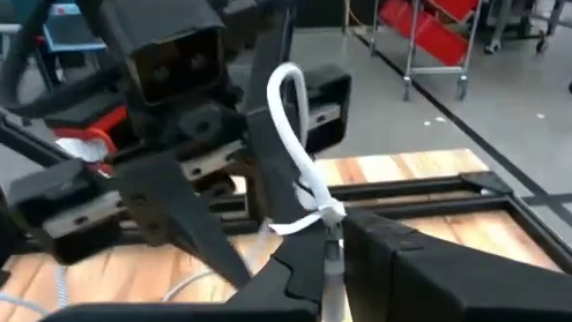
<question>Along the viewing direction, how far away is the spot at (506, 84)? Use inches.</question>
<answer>It's 115.0 in away.</answer>
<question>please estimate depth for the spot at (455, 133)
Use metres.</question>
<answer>That's 2.292 m.</answer>
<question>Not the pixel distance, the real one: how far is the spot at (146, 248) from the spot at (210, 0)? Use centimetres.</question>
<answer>Estimated: 42.6 cm.</answer>
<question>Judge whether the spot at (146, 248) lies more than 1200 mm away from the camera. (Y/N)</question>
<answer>N</answer>
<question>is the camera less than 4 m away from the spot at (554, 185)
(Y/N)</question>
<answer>Y</answer>
